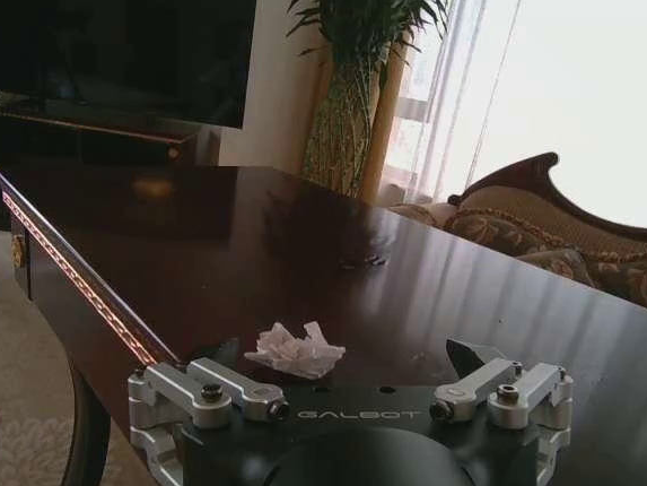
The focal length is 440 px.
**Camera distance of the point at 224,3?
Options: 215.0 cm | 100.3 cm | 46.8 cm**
215.0 cm

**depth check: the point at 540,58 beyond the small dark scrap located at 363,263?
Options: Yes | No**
Yes

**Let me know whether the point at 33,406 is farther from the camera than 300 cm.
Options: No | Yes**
No

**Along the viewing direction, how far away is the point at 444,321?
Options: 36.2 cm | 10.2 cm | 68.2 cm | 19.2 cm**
36.2 cm

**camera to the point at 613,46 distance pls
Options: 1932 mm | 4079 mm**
1932 mm

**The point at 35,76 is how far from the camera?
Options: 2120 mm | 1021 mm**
2120 mm

